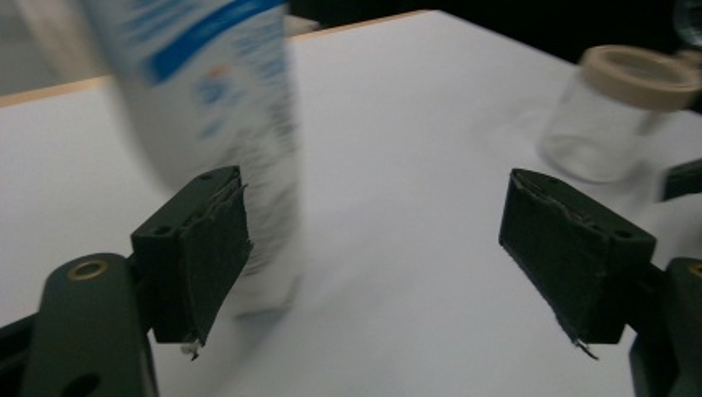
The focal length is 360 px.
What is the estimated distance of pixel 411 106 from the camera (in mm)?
387

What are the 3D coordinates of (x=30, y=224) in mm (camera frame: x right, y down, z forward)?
(-209, 16, 232)

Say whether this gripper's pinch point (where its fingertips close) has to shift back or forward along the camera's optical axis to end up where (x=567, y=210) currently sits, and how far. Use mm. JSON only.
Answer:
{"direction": "back", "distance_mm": 32}

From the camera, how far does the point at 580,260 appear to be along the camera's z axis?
0.075 metres

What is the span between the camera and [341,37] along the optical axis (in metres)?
0.507

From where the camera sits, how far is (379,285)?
225 millimetres

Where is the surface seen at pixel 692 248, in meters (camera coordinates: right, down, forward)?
(0.262, 0.038, 0.274)

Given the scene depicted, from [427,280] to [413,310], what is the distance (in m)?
0.025

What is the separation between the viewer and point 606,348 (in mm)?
210

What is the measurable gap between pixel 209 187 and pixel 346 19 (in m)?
2.022

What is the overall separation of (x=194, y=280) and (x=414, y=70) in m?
0.433

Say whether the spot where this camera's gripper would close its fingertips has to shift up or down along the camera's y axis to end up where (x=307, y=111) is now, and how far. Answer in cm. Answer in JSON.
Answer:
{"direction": "up", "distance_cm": 9.0}

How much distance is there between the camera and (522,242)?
0.305ft

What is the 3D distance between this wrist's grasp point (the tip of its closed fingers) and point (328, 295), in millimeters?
122

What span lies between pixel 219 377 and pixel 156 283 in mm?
131

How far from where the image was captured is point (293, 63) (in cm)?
43.5

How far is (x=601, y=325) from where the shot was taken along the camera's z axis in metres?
0.073

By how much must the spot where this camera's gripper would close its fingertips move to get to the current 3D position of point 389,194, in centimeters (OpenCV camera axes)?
(2.1, -0.6, 17.4)

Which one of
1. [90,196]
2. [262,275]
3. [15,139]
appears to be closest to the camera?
[262,275]

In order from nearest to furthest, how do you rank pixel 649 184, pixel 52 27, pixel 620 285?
pixel 620 285 < pixel 649 184 < pixel 52 27

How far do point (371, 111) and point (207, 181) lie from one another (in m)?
0.298

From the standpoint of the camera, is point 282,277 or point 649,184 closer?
point 282,277

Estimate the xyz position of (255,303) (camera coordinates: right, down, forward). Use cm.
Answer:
(-5.2, 5.7, 19.6)

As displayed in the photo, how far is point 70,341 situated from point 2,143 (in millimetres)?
336

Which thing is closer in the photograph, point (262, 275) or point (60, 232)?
point (262, 275)

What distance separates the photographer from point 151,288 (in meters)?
0.072

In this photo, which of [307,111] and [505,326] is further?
[307,111]
